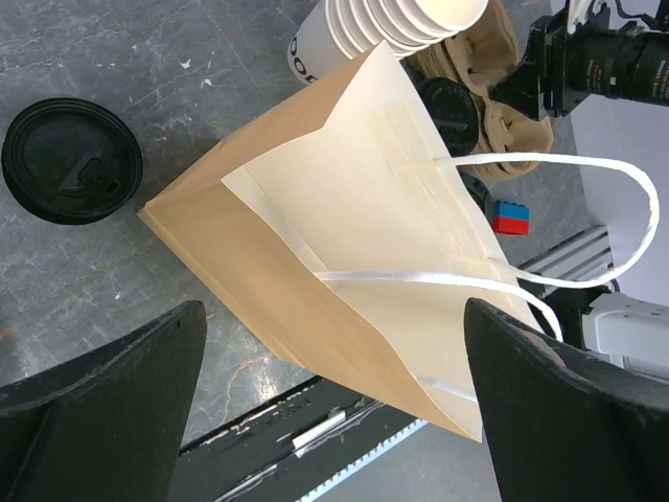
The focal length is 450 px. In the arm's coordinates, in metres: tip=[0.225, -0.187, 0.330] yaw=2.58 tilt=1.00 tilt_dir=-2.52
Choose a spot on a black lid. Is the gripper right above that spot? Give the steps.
Black lid: pixel (71, 151)
Going straight down, the gripper lands at: (164, 276)
Error right in the picture ≈ -0.076 m
Error up in the picture ≈ 0.101 m
Picture right, in the arm's axes = (cos(yaw), sin(yaw)) = (cos(2.58), sin(2.58)) = (-0.846, 0.533)
Picture up, in the arm's axes = (-sin(yaw), cos(yaw)) = (-0.533, -0.846)
Move = error right × picture right + error up × picture up = -0.076 × (-0.846, 0.533) + 0.101 × (-0.533, -0.846) = (0.010, -0.126) m
New position = tip + move = (0.225, -0.187) + (0.010, -0.126) = (0.235, -0.313) m
Length of the move = √(0.010² + (-0.126)²) = 0.126 m
Lined up (within 0.02 m)? 0.126 ≥ 0.02, so no
